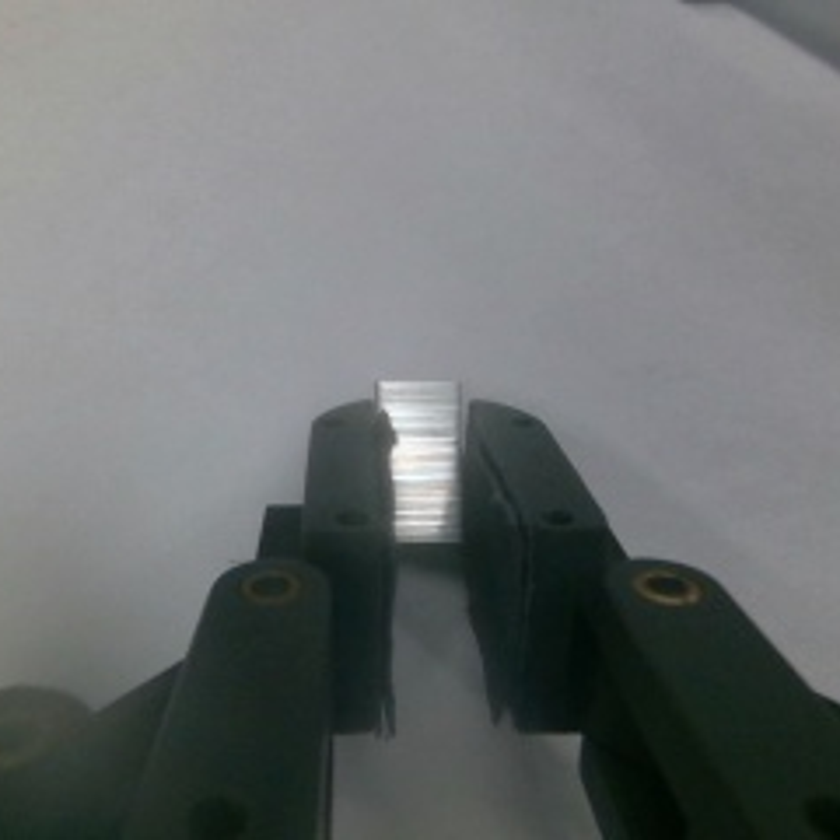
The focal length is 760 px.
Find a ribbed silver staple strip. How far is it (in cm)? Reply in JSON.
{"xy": [421, 404], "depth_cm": 9.6}
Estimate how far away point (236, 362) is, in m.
0.125
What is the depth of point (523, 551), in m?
0.073
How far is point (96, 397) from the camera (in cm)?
12.4
